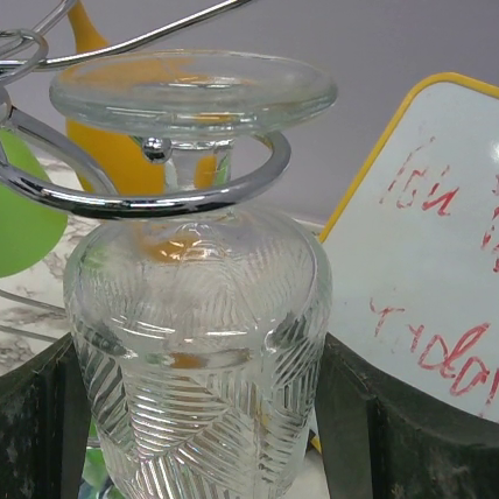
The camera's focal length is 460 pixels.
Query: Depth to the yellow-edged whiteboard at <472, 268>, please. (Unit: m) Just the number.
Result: 0.295
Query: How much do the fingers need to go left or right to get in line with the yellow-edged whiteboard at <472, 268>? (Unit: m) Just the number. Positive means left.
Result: -0.170
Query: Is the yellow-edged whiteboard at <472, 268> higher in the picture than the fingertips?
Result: yes
